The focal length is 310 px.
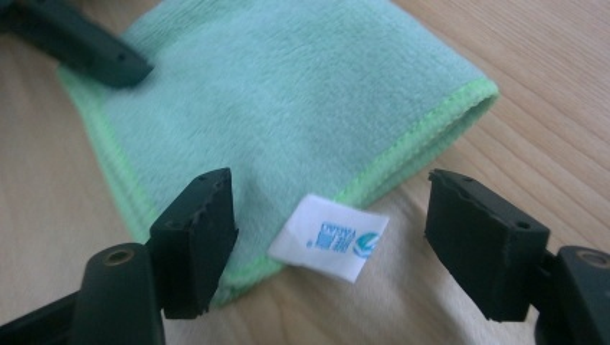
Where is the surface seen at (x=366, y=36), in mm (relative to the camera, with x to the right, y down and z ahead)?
(20, -45, 103)

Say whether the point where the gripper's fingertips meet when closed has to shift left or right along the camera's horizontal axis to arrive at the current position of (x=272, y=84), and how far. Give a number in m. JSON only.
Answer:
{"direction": "left", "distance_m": 0.020}

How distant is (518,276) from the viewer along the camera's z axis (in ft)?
0.208

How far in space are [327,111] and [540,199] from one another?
84 millimetres

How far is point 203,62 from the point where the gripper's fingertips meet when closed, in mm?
69

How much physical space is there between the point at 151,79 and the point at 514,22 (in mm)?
169

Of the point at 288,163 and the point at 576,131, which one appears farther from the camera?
the point at 576,131

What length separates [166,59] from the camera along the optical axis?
0.134m

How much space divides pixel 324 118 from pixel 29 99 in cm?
14.4

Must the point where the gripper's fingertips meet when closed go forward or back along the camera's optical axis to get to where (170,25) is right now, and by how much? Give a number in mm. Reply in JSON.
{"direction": "forward", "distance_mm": 20}

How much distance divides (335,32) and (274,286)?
89mm

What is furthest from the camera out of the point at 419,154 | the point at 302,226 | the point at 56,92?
the point at 56,92

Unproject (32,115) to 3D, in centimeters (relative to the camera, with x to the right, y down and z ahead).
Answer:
(-12.4, -2.6, 14.2)

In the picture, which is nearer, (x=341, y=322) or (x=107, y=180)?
(x=341, y=322)

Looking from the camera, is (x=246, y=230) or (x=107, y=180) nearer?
(x=246, y=230)

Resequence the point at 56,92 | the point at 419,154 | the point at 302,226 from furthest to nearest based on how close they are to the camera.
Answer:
the point at 56,92
the point at 419,154
the point at 302,226

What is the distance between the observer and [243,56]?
116 mm

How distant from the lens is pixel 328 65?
4.13 inches

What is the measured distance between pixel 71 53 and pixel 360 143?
110mm

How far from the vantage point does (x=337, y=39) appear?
10.7cm

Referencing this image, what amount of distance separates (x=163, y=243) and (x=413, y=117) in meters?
0.084

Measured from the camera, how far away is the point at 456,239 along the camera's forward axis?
0.078m

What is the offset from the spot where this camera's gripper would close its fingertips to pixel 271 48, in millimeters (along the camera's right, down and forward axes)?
(-21, -52, 2)

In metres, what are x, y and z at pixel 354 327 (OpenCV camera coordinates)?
(0.016, 0.049, 0.099)

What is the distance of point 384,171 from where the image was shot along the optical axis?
10.3 centimetres

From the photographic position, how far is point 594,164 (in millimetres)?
116

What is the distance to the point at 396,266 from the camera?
10.5 centimetres
